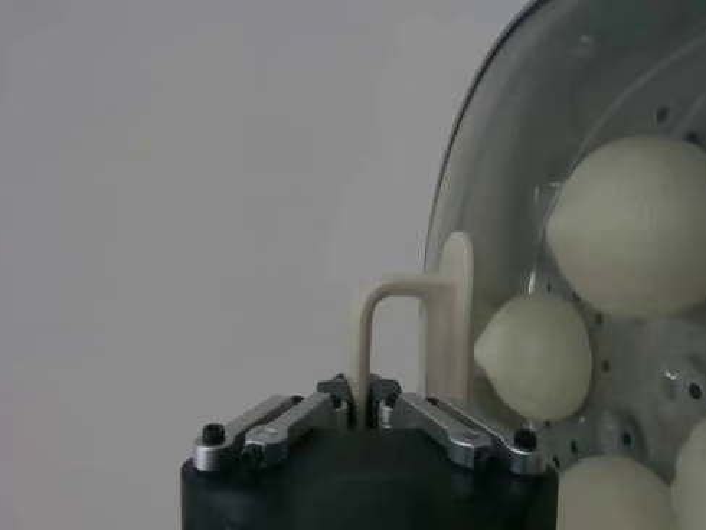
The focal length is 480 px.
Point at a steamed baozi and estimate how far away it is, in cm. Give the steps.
Position in the image: (641, 226)
Endpoints: (631, 136), (649, 317)
Apparent size = sqrt((649 - 631)^2 + (317 - 136)^2) = 182 px
Real size ≈ 7.5 cm
Depth = focal length * real size / apparent size = 480 * 7.5 / 182 = 19.8 cm
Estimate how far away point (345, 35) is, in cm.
46.8
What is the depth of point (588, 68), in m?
0.218
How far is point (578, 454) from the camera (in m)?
0.270
